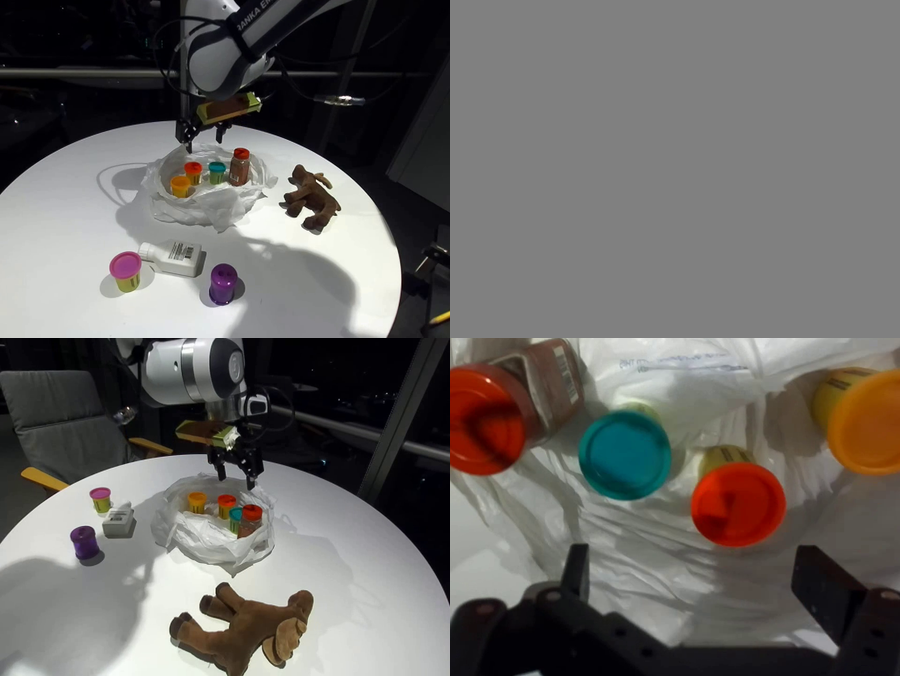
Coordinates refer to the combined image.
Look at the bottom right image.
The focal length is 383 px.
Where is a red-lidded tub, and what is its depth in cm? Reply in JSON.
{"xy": [738, 504], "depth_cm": 20.3}
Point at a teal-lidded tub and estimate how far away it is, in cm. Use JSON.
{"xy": [625, 455], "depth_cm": 20.2}
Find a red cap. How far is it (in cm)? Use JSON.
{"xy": [473, 419], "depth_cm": 14.5}
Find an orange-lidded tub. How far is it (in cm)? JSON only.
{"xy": [887, 421], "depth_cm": 17.9}
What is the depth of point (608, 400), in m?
0.24
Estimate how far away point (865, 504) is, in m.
0.25
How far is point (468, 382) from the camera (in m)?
0.14
